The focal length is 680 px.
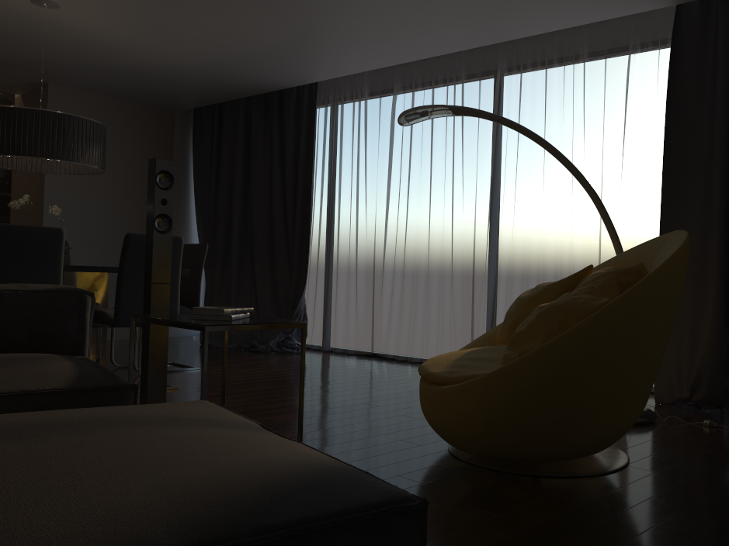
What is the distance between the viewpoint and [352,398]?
167 inches

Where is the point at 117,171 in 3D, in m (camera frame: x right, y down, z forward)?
(-2.54, -1.05, 7.33)

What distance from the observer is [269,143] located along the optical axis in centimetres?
718

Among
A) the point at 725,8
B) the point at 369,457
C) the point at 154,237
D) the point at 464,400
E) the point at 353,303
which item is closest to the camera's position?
the point at 464,400

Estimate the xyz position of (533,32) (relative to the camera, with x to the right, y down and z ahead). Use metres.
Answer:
(1.19, -1.68, 4.69)

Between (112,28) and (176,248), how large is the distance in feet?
6.33

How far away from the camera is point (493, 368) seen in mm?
2634

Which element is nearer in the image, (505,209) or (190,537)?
(190,537)

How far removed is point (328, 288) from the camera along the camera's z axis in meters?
6.72

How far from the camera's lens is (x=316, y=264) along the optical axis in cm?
690

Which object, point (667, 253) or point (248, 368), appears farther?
point (248, 368)

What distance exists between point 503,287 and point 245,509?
457 centimetres

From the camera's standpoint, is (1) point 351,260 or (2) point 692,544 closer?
(2) point 692,544

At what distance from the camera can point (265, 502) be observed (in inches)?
42.7

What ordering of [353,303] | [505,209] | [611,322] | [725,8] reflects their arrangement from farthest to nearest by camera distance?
1. [353,303]
2. [505,209]
3. [725,8]
4. [611,322]

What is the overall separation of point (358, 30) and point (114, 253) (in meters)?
3.84

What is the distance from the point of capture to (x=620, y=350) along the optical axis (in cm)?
228

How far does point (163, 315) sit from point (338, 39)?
9.67 ft

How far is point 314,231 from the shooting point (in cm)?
688

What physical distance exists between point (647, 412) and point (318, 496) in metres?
3.02

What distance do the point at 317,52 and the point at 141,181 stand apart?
3007mm

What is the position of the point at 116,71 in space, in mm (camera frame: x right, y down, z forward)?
(-2191, -1795, 6307)

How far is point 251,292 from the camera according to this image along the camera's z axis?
7183 millimetres
